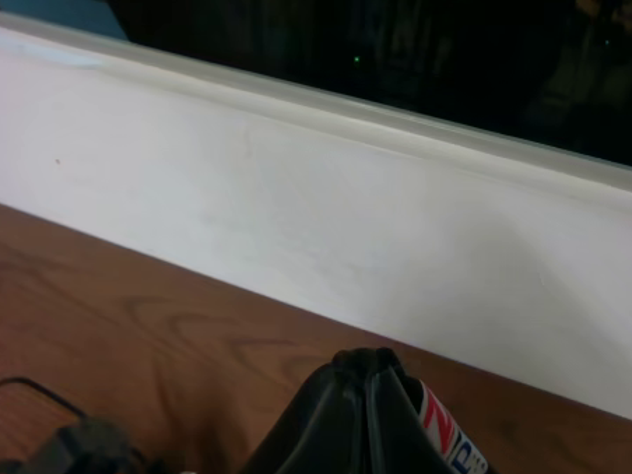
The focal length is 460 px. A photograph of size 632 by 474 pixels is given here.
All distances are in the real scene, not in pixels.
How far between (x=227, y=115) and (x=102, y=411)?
442 mm

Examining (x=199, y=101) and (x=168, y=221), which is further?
(x=168, y=221)

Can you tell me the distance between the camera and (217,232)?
0.74 m

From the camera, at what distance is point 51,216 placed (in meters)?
0.91

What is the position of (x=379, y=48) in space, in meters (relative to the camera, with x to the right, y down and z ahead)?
(0.071, -0.209, 0.494)

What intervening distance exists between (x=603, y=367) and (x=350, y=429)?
676 mm

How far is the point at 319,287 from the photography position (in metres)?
0.73

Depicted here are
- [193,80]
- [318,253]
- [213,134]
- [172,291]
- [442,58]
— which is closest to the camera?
[442,58]

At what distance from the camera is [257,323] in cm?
76.4

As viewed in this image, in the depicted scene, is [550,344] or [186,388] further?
[186,388]

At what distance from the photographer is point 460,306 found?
629 millimetres

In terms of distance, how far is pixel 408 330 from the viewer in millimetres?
709

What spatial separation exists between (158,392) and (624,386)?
66.6 centimetres

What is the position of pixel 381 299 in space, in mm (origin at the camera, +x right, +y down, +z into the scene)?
(100, 95, 686)

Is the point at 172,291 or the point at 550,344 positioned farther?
the point at 172,291

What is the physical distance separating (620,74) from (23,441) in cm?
83.1

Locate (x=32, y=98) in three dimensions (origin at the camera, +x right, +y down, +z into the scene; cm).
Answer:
(-41.4, -20.5, 70.5)

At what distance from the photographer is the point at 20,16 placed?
2.186ft

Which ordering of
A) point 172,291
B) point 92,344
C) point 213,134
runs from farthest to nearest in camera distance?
point 172,291 > point 92,344 > point 213,134

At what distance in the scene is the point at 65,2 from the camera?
0.62m

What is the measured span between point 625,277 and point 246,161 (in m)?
0.49

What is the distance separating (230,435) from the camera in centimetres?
63.4

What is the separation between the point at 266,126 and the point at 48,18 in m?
0.36
